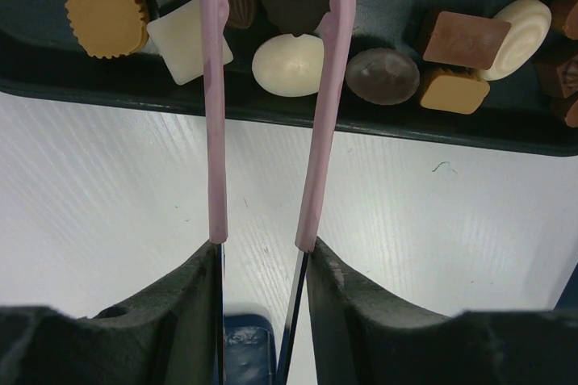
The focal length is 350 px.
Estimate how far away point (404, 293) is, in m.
0.29
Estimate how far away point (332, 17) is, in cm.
10.6
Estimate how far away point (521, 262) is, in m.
0.29
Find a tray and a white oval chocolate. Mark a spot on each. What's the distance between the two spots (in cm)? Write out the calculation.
Tray: pixel (3, 40), depth: about 14.4 cm
White oval chocolate: pixel (288, 56), depth: about 14.9 cm
Offset in the image plane: about 11.9 cm
Depth offset = 14.9 - 14.4 = 0.5 cm
Total distance = sqrt(offset in the image plane^2 + depth offset^2) = sqrt(11.9^2 + 0.5^2) = 11.9 cm
